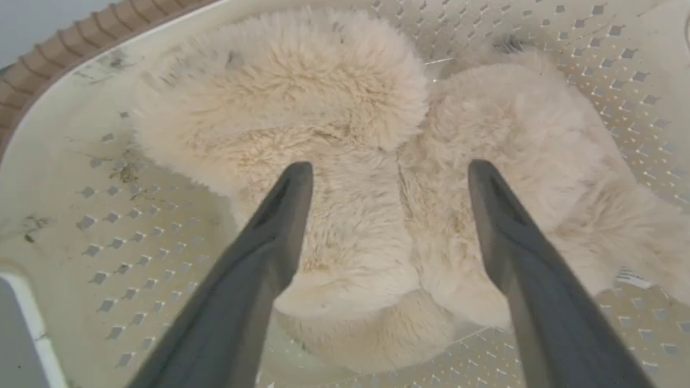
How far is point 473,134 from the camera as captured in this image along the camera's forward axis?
16.2cm

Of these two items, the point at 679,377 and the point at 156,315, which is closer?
the point at 679,377

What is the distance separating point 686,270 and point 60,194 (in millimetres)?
250

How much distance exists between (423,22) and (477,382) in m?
0.21

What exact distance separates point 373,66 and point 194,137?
8.1cm

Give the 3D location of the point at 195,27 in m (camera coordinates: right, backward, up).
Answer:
(-0.059, -0.154, 0.065)

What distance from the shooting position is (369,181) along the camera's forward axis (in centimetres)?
17.5

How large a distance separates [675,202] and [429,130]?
13.0 cm

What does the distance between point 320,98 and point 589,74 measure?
0.15 metres

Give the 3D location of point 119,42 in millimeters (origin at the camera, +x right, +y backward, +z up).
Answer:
(-84, -150, 57)

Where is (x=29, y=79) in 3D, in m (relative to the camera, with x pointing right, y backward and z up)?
(-0.113, -0.148, 0.042)

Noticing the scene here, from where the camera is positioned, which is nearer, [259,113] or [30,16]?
[259,113]

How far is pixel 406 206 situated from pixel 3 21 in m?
0.26

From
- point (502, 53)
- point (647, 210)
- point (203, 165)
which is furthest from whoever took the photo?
point (502, 53)

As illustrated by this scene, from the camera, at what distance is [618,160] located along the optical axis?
0.16m

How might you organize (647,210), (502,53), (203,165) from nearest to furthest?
(647,210), (203,165), (502,53)

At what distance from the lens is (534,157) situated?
0.15 m

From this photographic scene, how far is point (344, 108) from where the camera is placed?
163 millimetres

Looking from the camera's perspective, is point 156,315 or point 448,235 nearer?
point 448,235

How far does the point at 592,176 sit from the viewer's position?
151 millimetres

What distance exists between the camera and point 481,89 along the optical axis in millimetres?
171

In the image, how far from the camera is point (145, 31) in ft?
0.49

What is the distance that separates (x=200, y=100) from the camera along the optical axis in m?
0.16
